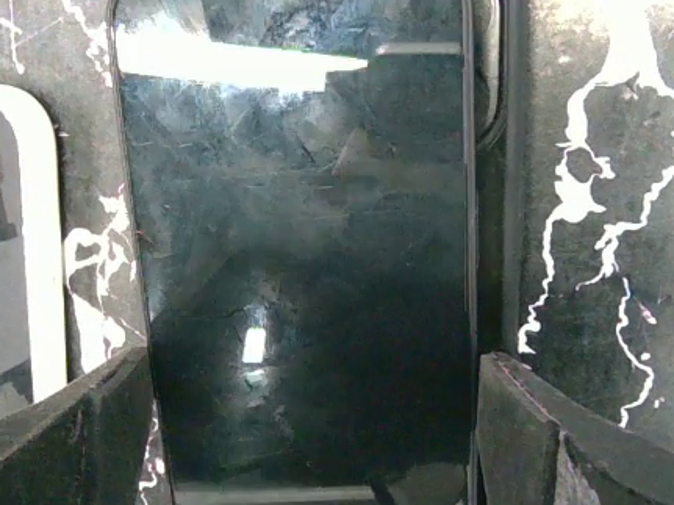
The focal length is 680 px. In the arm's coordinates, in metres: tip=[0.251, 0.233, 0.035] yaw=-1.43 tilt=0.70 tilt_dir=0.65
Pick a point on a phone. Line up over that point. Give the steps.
Phone: pixel (293, 52)
Spot straight below the gripper: (315, 367)
Error right in the picture ≈ -0.002 m
Error up in the picture ≈ 0.066 m
Picture right, in the arm's axes = (cos(yaw), sin(yaw)) = (cos(-1.43), sin(-1.43)) = (0.140, -0.990)
Picture up, in the arm's axes = (-sin(yaw), cos(yaw)) = (0.990, 0.140)
Move = error right · picture right + error up · picture up = -0.002 · (0.140, -0.990) + 0.066 · (0.990, 0.140) = (0.065, 0.011) m
New position = tip + move = (0.251, 0.233) + (0.065, 0.011) = (0.316, 0.244) m
Distance to move = √(0.065² + 0.011²) = 0.066 m
Lined up to begin with (within 0.02 m)? 0.066 ≥ 0.02, so no
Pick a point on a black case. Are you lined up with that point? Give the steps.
Black case: pixel (499, 218)
Spot straight below the gripper: (315, 367)
Error right in the picture ≈ 0.035 m
Error up in the picture ≈ 0.032 m
Picture right, in the arm's axes = (cos(yaw), sin(yaw)) = (cos(-1.43), sin(-1.43)) = (0.140, -0.990)
Picture up, in the arm's axes = (-sin(yaw), cos(yaw)) = (0.990, 0.140)
Move = error right · picture right + error up · picture up = 0.035 · (0.140, -0.990) + 0.032 · (0.990, 0.140) = (0.037, -0.030) m
New position = tip + move = (0.251, 0.233) + (0.037, -0.030) = (0.288, 0.203) m
Distance to move = √(0.037² + (-0.030)²) = 0.048 m
Lined up (within 0.02 m)? 0.048 ≥ 0.02, so no
